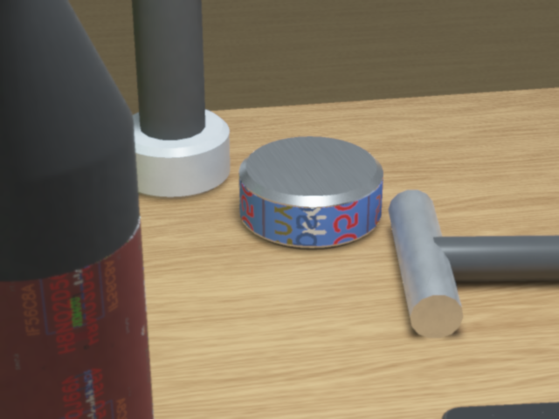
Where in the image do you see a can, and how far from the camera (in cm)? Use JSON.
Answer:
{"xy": [311, 192], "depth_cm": 66.3}

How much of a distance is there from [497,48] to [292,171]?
8.125ft

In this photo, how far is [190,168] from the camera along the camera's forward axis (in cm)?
71.6

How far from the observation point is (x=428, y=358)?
58.6 cm

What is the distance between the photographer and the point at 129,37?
313.1 cm

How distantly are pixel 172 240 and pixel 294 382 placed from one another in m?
0.15

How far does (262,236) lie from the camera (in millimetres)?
680

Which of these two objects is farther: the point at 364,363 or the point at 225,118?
the point at 225,118

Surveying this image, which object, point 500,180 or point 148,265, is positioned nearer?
point 148,265

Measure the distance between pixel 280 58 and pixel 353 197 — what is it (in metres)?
2.37

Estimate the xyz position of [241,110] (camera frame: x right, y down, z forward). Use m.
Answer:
(-0.027, -0.071, 0.842)

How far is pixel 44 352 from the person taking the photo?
38.6 centimetres

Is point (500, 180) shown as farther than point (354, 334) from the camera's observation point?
Yes

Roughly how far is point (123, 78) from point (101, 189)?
8.395ft

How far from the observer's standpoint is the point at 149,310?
2.043ft

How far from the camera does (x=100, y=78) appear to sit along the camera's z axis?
37.3 cm

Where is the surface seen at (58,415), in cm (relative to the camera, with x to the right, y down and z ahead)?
(-7.5, 7.0, 40.0)

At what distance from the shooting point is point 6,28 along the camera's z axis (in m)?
0.35
